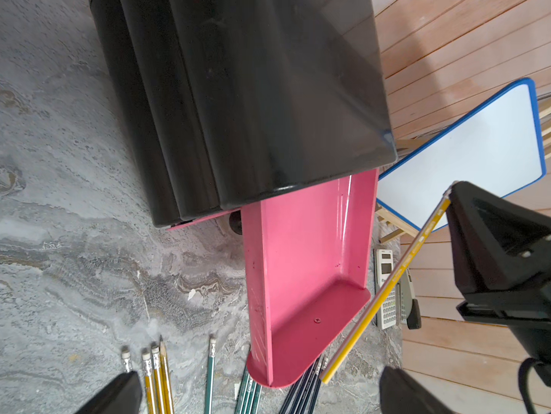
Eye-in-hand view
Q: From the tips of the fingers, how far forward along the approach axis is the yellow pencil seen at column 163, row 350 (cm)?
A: 11.9 cm
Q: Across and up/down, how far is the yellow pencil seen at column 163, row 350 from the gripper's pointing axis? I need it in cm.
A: left 9.7 cm and down 12.7 cm
